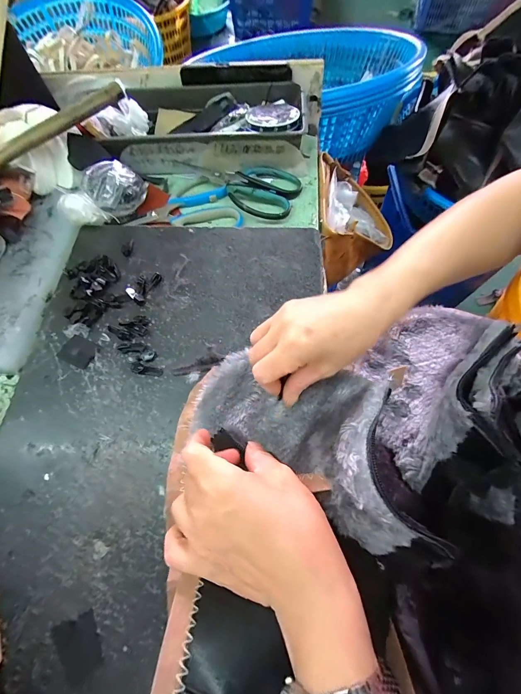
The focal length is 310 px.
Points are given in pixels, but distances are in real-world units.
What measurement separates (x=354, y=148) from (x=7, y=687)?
875 mm

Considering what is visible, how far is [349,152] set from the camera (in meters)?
0.658

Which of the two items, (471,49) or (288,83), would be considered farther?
(471,49)

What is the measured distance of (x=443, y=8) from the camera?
1827 millimetres

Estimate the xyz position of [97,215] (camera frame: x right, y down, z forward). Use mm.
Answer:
(-203, -164, 383)

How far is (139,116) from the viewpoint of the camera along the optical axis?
1.447ft

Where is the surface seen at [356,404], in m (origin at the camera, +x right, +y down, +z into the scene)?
(0.071, 0.043, 0.229)

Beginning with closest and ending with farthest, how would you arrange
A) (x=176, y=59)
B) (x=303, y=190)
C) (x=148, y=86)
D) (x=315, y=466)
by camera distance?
(x=315, y=466) < (x=303, y=190) < (x=148, y=86) < (x=176, y=59)

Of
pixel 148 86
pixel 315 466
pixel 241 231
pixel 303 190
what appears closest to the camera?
pixel 315 466

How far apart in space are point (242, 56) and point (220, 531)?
3.772 feet

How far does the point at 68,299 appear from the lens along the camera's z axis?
34.5 cm

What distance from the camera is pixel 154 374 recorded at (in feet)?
1.000

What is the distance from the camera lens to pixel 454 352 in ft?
1.077

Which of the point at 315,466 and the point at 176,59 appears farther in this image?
the point at 176,59

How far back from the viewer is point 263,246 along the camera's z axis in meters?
0.367

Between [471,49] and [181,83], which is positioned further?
[471,49]

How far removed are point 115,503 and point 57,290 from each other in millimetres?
248

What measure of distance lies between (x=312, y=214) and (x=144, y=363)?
0.294 m

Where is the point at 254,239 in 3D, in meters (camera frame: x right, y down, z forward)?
(-0.007, -0.130, 0.374)

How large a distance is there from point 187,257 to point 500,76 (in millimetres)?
703

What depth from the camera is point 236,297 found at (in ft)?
1.114

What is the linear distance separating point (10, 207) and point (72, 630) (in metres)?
0.424

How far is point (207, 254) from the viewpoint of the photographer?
0.367m
